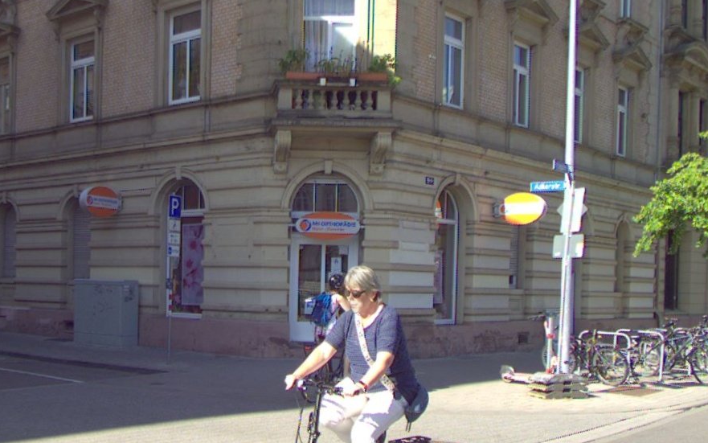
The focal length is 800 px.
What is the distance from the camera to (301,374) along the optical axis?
4953mm

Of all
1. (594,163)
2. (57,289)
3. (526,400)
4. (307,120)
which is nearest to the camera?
(526,400)

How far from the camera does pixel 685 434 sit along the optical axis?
31.8ft

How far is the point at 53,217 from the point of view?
1953 cm

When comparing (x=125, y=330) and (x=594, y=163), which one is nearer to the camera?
(x=125, y=330)

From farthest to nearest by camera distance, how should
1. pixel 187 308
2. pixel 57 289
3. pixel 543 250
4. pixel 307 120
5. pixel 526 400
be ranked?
pixel 543 250, pixel 57 289, pixel 187 308, pixel 307 120, pixel 526 400

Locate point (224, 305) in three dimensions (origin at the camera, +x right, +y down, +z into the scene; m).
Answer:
(-2.71, 1.68, 16.55)

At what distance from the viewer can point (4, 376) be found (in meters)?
12.1

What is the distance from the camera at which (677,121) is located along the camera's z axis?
28.0m

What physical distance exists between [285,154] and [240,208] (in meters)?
1.44

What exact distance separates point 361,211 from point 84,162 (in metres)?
7.19

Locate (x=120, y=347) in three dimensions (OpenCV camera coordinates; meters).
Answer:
(-5.14, 2.67, 17.00)

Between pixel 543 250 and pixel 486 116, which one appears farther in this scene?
pixel 543 250

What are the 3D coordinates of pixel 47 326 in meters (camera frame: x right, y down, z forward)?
(-7.79, 2.55, 19.29)

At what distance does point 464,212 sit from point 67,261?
976cm

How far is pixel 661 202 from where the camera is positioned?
2221 cm

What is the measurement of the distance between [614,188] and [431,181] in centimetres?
883

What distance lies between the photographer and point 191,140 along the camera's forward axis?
678 inches

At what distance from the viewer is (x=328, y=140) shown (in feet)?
54.2

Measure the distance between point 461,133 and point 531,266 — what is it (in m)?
4.50

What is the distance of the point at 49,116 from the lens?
784 inches

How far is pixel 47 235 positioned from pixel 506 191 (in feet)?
37.4
